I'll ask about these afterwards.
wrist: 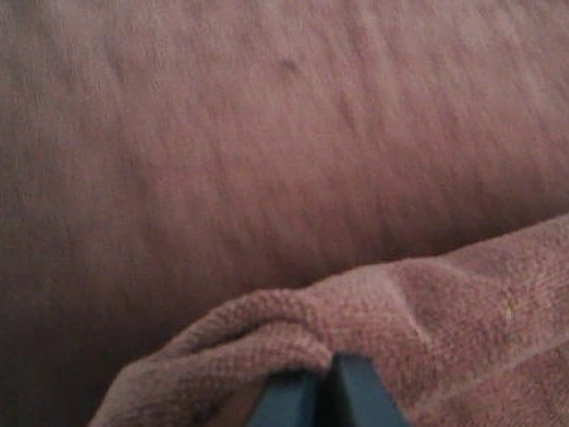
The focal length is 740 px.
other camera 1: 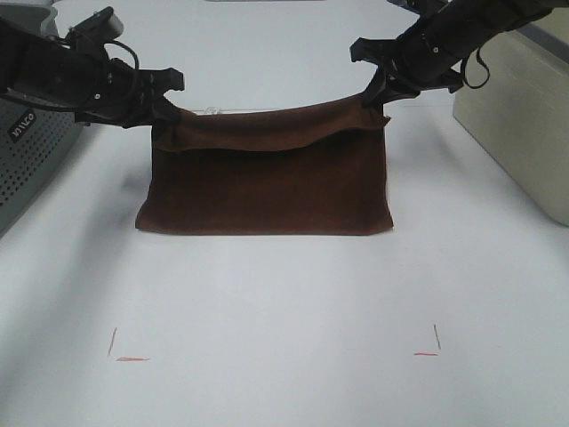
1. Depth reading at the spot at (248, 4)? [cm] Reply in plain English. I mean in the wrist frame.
Seen from the camera, the spot at (248, 4) lies at a depth of 27.9 cm.
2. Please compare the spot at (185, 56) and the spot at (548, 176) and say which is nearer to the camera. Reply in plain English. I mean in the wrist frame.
The spot at (185, 56) and the spot at (548, 176) differ in depth, and the closer of them is the spot at (185, 56).
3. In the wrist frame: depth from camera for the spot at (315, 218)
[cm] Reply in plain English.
The spot at (315, 218) appears at a camera distance of 26.0 cm.
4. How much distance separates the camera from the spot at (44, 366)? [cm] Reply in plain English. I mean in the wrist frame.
The estimated depth of the spot at (44, 366) from the camera is 20.8 cm.
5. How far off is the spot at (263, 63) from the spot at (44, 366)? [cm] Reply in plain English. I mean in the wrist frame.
Measured in 3D, the distance from the spot at (44, 366) to the spot at (263, 63) is 13.1 cm.
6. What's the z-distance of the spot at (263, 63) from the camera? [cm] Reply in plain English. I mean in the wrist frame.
The distance from the camera to the spot at (263, 63) comes out to 27.3 cm.
